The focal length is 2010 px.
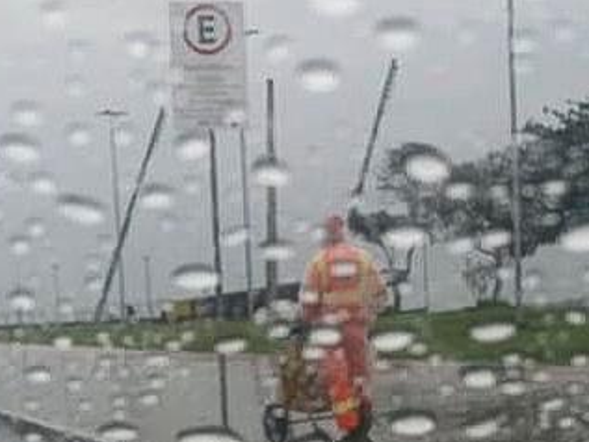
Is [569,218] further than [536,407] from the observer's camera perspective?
No

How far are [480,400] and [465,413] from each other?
117 mm

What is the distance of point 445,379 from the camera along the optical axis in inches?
449

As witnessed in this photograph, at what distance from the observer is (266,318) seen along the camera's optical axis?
30.2 ft

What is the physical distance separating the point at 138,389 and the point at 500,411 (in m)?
2.88

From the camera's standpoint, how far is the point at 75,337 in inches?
415

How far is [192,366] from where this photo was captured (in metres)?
12.9

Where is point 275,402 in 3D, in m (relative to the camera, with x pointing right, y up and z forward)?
(-0.12, -1.15, 12.83)

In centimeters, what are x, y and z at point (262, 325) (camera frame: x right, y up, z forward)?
(-15, -49, 942)

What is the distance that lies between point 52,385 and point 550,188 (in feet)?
20.8

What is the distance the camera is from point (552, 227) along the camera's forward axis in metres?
8.22

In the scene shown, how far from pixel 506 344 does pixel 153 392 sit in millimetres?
4199

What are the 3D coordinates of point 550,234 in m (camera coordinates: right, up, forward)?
(1.05, -0.06, 8.22)

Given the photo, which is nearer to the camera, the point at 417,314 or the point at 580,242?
the point at 580,242

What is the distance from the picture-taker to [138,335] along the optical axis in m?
10.2

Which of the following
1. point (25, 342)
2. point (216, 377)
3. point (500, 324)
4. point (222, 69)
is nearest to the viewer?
point (222, 69)

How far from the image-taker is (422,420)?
12051mm

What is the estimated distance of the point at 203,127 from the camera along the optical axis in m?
8.07

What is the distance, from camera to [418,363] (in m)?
11.4

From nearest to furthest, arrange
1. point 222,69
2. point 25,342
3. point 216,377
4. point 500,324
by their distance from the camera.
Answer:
point 222,69
point 500,324
point 25,342
point 216,377

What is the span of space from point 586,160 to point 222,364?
4.69m

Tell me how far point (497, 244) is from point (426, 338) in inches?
69.3
